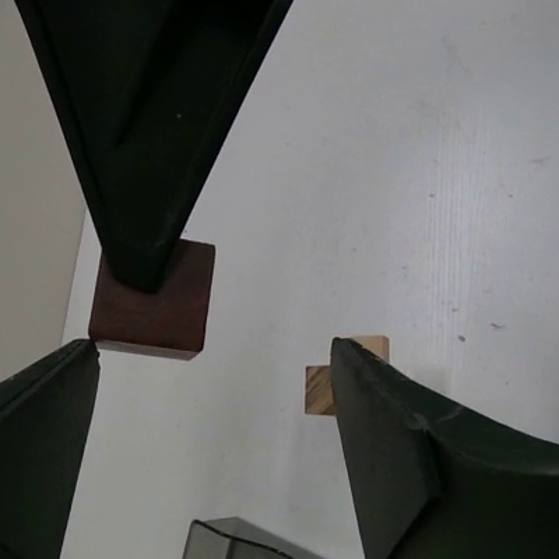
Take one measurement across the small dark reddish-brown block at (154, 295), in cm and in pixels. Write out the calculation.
Real span ~ 2.9 cm
Edge pixels: (97, 287), (208, 303)
Apparent span = sqrt((208 - 97)**2 + (303 - 287)**2) = 112 px
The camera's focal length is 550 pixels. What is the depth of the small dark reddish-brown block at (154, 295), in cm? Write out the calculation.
Depth = focal length * real span / apparent span = 550 * 2.9 / 112 = 14.2 cm
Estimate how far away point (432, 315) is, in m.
0.46
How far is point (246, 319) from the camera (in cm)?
55.9
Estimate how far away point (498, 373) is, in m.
0.42
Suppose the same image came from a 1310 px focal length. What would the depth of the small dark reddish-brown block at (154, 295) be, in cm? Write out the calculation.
Depth = focal length * real span / apparent span = 1310 * 2.9 / 112 = 33.9 cm
